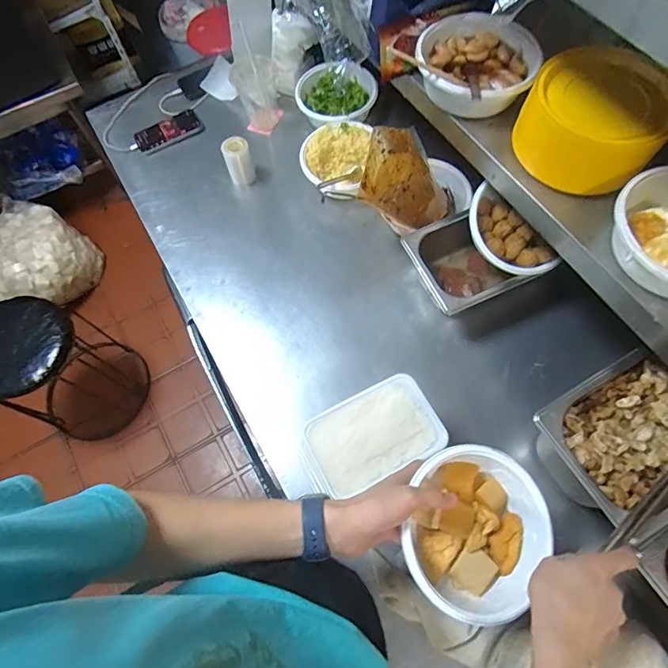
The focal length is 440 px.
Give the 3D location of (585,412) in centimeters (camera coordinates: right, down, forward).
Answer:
(34.5, 10.8, 61.0)

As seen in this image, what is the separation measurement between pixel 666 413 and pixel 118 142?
112.5 cm

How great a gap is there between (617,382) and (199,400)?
127.1 cm

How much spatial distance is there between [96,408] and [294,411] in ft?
3.444

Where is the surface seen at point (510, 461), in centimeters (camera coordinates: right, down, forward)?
(20.1, 14.5, 50.4)

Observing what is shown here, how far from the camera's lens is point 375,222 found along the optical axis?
0.858 m

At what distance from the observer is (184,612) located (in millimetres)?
297

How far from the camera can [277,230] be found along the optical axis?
0.857 m

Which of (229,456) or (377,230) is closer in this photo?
(377,230)

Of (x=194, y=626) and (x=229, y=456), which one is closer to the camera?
(x=194, y=626)

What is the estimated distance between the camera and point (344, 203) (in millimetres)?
883

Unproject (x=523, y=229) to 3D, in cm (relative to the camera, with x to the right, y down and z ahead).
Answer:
(29.9, -16.4, 69.9)

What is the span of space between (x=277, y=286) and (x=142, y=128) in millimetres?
553

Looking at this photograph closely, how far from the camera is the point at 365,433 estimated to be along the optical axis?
1.866 ft

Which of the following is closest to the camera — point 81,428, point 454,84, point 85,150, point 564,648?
point 564,648

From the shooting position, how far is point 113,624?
0.252 metres

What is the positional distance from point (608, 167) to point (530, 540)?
45.1cm

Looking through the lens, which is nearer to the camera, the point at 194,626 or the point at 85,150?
the point at 194,626

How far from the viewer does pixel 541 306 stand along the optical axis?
29.76 inches

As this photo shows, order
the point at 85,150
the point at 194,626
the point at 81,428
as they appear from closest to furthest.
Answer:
the point at 194,626 → the point at 81,428 → the point at 85,150

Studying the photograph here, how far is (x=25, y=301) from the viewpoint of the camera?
1.194 meters

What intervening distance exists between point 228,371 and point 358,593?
16.17 inches

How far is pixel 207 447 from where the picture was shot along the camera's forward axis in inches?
58.40
